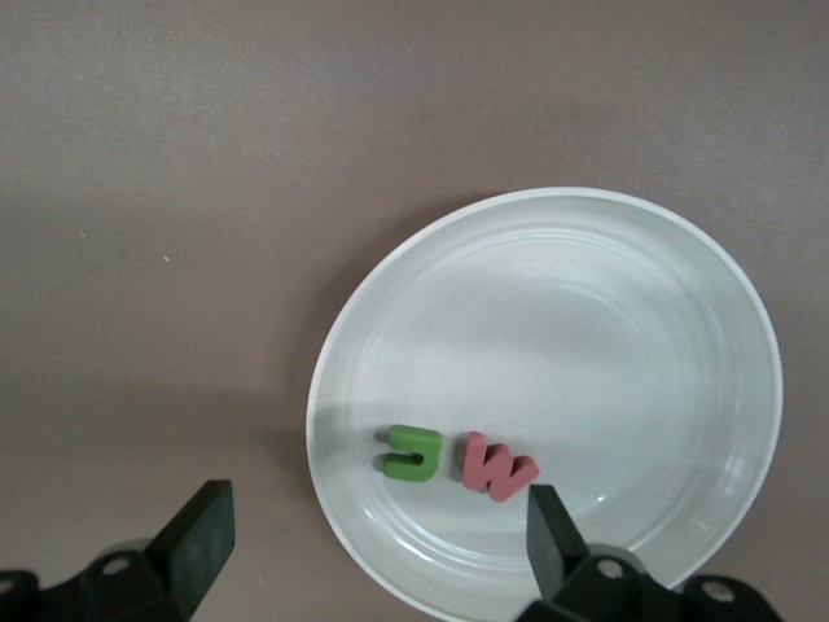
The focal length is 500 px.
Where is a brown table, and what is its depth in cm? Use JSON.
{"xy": [194, 156], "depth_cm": 19.9}
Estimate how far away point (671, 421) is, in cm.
22.8
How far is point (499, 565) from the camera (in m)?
0.239
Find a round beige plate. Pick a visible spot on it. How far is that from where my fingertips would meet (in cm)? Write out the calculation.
Where the fingertips would meet: at (384, 495), depth ≈ 16.4 cm
Round beige plate: at (621, 298), depth ≈ 21.5 cm
Forward = object depth − fingertip depth = 21.5 − 16.4 = 5.1 cm
Right of the fingertips ≈ 9.8 cm
Down from the fingertips ≈ -6.6 cm
Straight-line distance = √(forward² + right² + down²) = √(5.1² + 9.8² + (-6.6)²) = 12.9 cm
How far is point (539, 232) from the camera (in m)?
0.203
